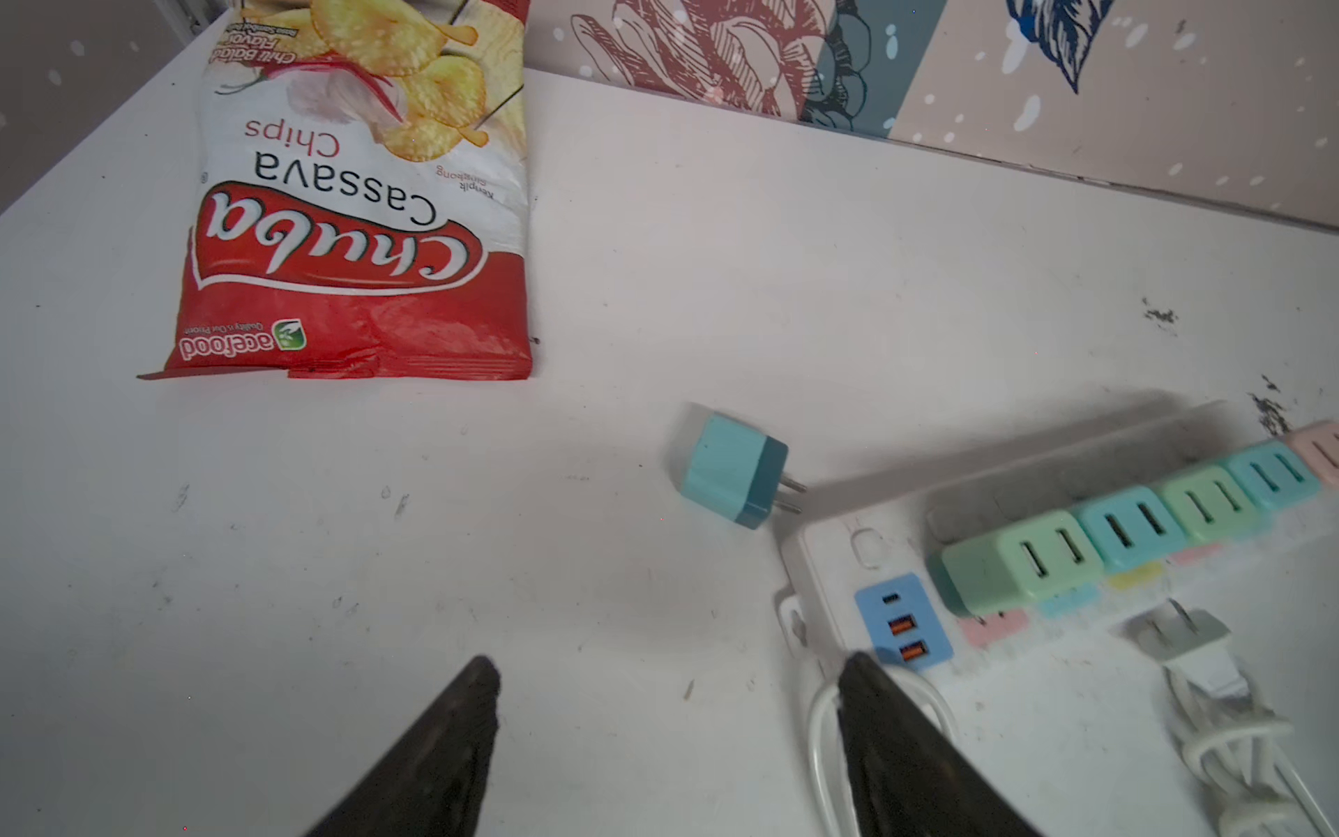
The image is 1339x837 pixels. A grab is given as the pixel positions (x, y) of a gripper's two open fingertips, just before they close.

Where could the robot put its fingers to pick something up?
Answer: [[672, 451], [787, 505]]

